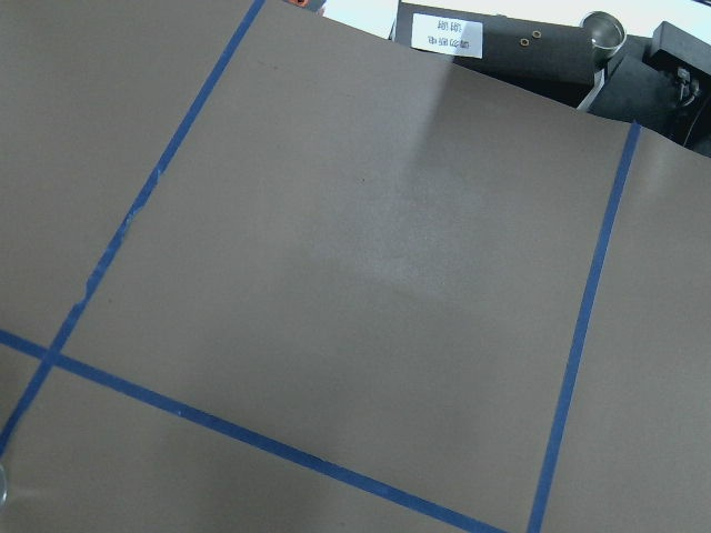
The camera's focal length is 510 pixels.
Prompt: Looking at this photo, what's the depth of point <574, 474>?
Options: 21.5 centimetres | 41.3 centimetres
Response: 41.3 centimetres

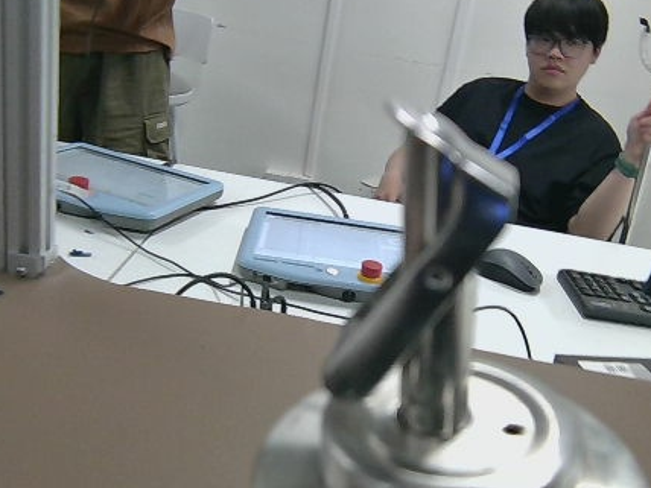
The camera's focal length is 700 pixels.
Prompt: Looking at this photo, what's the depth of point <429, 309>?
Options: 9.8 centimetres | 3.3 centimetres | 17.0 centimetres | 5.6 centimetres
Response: 17.0 centimetres

